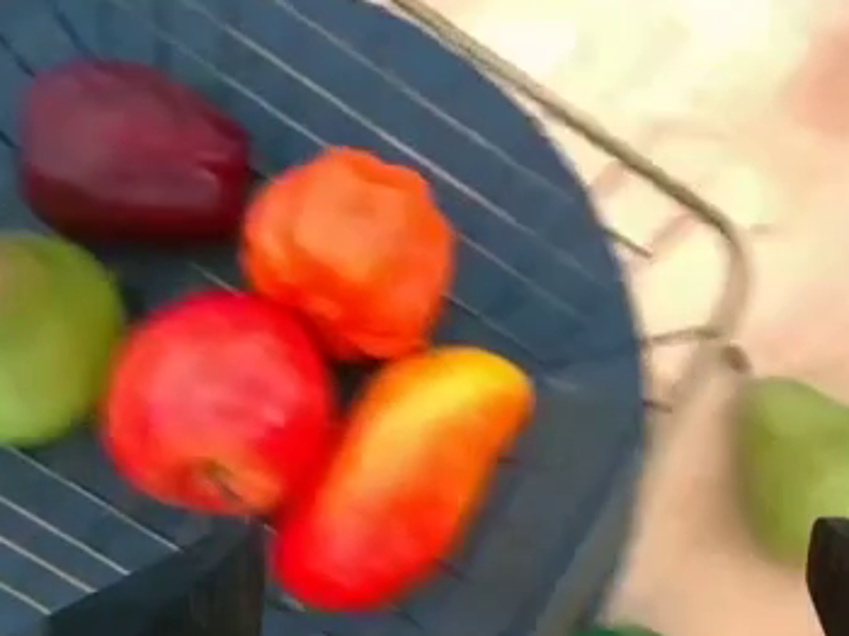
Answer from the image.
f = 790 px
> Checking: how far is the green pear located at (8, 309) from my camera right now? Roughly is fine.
About 25 centimeters from the camera.
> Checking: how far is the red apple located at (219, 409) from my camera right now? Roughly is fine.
About 26 centimeters from the camera.
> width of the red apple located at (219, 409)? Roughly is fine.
Somewhere near 8 centimeters.
